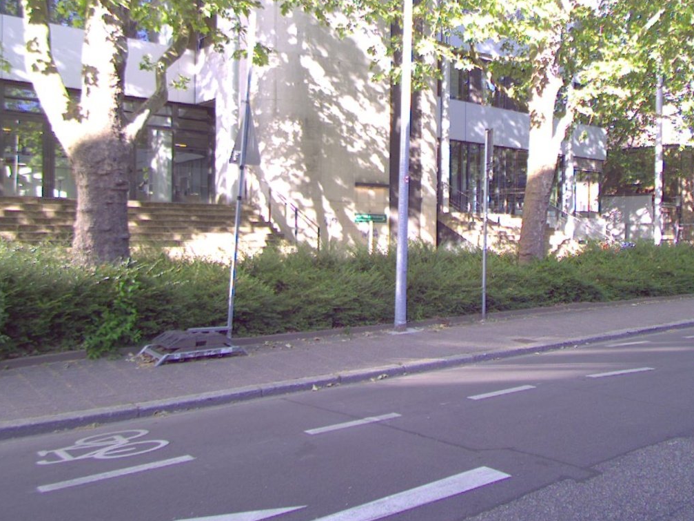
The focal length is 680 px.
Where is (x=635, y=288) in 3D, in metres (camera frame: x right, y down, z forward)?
(6.54, 0.60, 15.16)

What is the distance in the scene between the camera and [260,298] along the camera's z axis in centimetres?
949

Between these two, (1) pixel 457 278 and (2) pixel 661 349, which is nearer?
(2) pixel 661 349

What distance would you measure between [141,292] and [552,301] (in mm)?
8079

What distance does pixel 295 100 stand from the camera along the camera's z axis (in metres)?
19.1

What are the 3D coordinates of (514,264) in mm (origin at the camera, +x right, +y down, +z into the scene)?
(3390, 84, 13634)

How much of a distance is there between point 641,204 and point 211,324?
41567mm

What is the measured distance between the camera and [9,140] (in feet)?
63.8

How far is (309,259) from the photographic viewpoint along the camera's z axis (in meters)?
11.6

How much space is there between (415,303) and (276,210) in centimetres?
863

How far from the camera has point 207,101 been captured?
22.5m

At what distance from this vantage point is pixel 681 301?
592 inches

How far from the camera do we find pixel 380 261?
40.6 ft

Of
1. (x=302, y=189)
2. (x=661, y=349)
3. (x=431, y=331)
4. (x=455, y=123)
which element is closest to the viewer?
(x=661, y=349)

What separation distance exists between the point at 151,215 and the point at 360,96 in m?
7.14

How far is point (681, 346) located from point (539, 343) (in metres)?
2.06

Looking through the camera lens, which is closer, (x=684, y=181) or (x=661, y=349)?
(x=661, y=349)

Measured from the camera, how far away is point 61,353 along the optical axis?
306 inches

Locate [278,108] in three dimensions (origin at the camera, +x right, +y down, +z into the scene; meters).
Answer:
(-1.90, -4.08, 19.05)

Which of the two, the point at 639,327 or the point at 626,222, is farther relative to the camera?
the point at 626,222

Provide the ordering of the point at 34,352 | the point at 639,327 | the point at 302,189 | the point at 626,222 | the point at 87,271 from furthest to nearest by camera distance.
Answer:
the point at 626,222, the point at 302,189, the point at 639,327, the point at 87,271, the point at 34,352

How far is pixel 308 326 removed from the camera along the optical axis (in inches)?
388

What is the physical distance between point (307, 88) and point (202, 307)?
11443 millimetres
